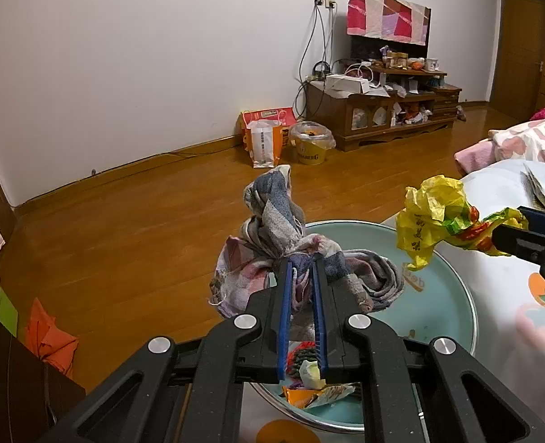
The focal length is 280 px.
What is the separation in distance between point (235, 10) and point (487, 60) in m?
3.630

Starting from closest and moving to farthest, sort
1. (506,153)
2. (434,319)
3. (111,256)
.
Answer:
(434,319) < (506,153) < (111,256)

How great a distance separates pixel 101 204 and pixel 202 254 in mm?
836

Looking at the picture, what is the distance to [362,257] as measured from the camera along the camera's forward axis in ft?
0.435

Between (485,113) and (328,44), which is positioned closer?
(328,44)

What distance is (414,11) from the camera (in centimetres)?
159.7

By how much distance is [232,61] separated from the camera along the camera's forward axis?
5.191ft

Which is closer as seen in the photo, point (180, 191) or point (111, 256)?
point (111, 256)

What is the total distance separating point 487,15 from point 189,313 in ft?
14.898

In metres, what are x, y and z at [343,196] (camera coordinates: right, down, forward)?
(0.362, -0.126, 1.384)

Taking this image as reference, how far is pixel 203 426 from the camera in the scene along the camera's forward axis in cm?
4.5

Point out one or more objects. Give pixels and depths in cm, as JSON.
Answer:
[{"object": "wooden floor", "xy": [142, 214], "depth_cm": 136.2}, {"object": "yellow bucket", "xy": [309, 147], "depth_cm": 156.9}, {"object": "pale blue basin", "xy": [448, 286], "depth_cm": 23.1}, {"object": "TV cabinet", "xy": [390, 107], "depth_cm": 175.2}, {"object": "crumpled plaid cloth", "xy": [271, 237], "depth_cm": 13.1}, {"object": "yellow wrapper", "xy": [431, 214], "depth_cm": 14.5}]

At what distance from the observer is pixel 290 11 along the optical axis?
149.3cm

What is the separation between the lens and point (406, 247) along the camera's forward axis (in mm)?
159

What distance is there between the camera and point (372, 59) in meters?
1.714

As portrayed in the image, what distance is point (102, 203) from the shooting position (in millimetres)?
1453

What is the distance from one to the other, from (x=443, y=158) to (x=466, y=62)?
2047 millimetres

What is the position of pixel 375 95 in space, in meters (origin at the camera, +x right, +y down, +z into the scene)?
(0.654, -0.810, 1.566)
